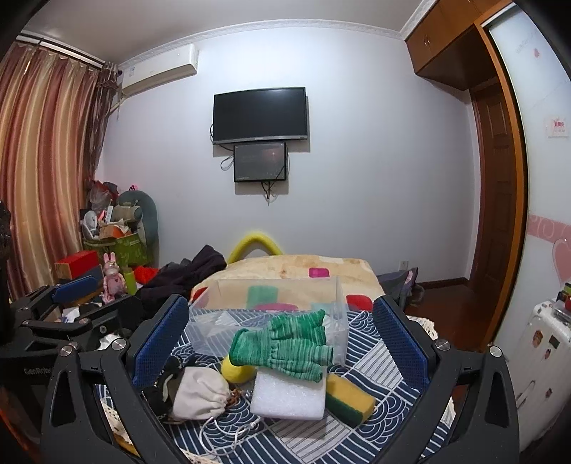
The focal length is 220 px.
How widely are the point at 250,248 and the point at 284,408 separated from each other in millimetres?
1607

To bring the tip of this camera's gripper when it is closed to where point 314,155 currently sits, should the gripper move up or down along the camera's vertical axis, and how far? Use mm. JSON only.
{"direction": "up", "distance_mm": 660}

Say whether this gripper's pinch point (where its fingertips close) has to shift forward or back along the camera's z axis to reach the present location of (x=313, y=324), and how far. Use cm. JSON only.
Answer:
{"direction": "forward", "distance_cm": 10.5}

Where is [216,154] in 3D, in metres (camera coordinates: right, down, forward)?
(-0.506, -0.666, 1.633)

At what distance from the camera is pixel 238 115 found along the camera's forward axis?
1489mm

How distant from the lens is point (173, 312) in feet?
0.31

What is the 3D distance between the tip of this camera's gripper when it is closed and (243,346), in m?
0.16

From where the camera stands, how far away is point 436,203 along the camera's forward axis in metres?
1.57

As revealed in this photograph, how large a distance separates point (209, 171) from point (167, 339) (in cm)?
176.0

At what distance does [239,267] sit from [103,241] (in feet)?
4.25

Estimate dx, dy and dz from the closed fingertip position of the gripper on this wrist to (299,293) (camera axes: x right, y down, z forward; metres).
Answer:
(0.040, 0.074, 0.299)

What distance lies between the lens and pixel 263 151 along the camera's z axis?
1535 mm

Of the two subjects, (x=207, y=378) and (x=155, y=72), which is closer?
(x=207, y=378)

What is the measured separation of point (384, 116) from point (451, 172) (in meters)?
0.81

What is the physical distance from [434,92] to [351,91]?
2.926 ft

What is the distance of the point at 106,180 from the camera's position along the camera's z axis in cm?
173.4

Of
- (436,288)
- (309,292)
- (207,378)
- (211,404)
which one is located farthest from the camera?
(436,288)

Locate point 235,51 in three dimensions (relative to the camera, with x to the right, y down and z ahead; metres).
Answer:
(-0.386, -1.642, 1.407)

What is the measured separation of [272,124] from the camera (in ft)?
4.88

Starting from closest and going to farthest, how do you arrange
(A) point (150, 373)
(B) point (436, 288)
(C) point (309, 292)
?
(A) point (150, 373) < (C) point (309, 292) < (B) point (436, 288)

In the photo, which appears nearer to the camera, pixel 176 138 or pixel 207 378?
pixel 207 378

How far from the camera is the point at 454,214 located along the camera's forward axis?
1.57 metres

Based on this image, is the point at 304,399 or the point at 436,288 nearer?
the point at 304,399

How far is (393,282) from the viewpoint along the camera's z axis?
1.52 meters

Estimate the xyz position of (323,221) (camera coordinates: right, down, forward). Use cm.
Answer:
(33.9, -12.8, 168.9)

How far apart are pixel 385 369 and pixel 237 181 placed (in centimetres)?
156.1

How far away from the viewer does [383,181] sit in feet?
5.19
